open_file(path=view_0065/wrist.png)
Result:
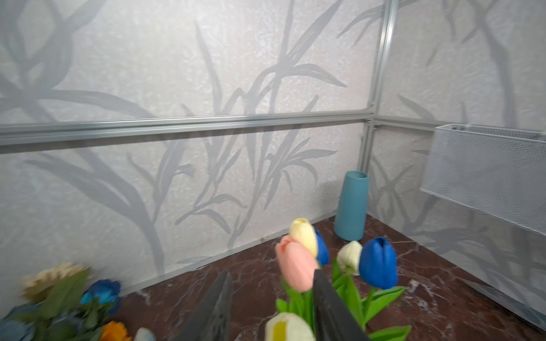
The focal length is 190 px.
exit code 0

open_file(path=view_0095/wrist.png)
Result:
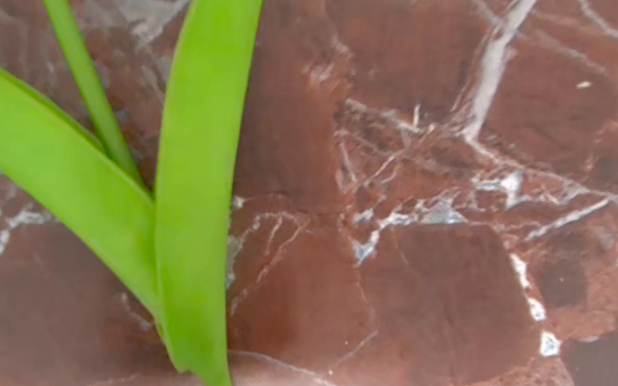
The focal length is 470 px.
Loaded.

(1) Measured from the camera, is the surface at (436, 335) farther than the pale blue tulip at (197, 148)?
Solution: yes
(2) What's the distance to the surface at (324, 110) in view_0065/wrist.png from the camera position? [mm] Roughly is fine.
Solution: 691 mm
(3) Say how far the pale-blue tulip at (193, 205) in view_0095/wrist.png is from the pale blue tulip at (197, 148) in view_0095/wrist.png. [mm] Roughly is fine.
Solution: 11 mm
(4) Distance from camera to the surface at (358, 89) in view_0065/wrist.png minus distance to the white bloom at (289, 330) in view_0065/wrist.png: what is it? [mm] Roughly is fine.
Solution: 615 mm
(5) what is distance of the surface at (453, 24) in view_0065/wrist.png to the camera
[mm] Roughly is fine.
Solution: 558 mm
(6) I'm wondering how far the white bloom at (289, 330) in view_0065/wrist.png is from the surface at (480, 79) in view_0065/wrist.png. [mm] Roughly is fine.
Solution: 756 mm
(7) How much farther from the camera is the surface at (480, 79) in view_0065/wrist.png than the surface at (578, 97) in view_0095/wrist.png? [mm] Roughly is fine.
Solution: 398 mm
